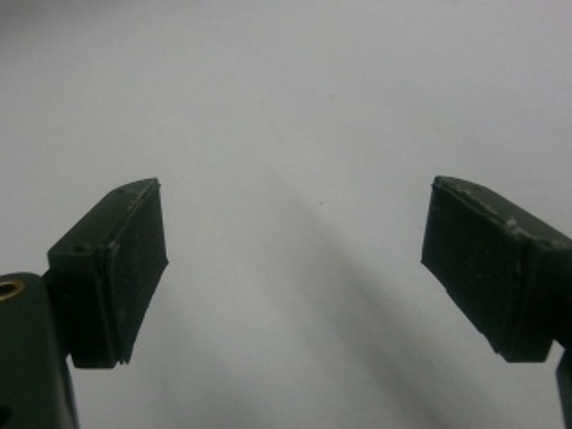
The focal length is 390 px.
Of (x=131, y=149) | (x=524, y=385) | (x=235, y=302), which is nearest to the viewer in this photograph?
(x=524, y=385)

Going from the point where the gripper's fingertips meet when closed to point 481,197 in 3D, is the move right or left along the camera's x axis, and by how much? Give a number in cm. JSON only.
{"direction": "right", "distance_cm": 4.0}

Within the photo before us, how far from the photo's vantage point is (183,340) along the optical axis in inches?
5.68

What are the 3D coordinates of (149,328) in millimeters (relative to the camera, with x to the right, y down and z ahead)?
(-53, 44, 149)

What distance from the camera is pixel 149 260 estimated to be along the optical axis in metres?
0.091

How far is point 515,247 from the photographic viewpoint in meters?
0.073

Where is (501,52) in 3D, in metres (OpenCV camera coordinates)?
(0.102, -0.077, 0.189)

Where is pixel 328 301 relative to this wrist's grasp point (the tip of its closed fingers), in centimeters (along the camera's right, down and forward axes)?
(1.2, 2.5, 3.1)

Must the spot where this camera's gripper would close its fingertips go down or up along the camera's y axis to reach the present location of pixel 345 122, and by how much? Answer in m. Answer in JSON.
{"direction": "up", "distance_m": 0.049}

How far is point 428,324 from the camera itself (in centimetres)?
13.5

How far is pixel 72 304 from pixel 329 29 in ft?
0.653

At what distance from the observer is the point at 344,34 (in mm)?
212

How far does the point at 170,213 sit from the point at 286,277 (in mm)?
62

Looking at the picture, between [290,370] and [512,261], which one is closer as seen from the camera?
[512,261]

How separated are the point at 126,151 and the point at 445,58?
0.544ft

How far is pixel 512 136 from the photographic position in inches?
6.54

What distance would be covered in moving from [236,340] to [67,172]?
5.00 inches

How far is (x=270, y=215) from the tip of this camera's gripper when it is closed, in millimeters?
54

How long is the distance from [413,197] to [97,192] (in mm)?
145

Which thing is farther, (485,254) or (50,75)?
(50,75)

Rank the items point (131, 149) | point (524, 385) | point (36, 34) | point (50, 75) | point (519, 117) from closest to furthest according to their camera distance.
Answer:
point (524, 385), point (519, 117), point (131, 149), point (50, 75), point (36, 34)

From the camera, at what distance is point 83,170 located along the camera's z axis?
0.631 ft

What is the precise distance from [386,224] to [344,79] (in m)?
0.083

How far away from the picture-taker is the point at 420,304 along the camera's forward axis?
0.456 feet

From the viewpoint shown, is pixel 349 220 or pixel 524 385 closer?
pixel 524 385

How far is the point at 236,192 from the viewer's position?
17.3 centimetres

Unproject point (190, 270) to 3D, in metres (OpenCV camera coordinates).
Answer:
(-0.039, 0.023, 0.158)
